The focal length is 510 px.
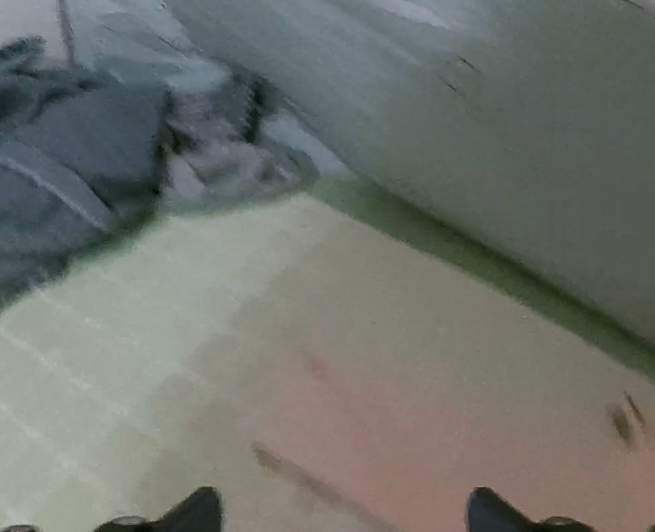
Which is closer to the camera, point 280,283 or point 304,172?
point 280,283

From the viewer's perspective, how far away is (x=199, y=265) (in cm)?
40.7

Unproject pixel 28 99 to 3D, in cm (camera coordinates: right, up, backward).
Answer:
(-34.5, 21.4, -49.2)

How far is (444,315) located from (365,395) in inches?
4.10

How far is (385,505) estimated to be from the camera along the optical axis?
9.51 inches

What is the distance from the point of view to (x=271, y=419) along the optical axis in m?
0.28

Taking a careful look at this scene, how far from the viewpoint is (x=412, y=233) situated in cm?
46.6

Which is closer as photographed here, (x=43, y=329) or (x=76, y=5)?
(x=43, y=329)

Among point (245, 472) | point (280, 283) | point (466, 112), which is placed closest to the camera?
point (245, 472)

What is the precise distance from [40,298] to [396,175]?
32.2 cm

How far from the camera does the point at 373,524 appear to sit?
0.23 meters

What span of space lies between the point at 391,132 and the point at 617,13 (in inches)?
8.54

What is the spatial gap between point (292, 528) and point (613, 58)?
311mm

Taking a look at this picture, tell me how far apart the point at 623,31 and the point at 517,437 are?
252mm

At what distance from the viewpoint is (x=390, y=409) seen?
0.30 metres

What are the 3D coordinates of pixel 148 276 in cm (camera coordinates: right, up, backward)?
(-14.5, -0.4, -39.2)

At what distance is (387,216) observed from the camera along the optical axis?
1.597 feet

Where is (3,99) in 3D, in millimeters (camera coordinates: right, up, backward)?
(-365, 212, -466)

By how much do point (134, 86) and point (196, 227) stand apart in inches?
7.67

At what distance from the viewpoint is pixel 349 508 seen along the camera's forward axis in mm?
239

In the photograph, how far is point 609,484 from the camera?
0.835ft

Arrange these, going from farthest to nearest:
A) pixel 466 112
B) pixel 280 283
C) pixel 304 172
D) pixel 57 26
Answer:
pixel 57 26 → pixel 304 172 → pixel 280 283 → pixel 466 112

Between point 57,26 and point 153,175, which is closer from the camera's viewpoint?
point 153,175
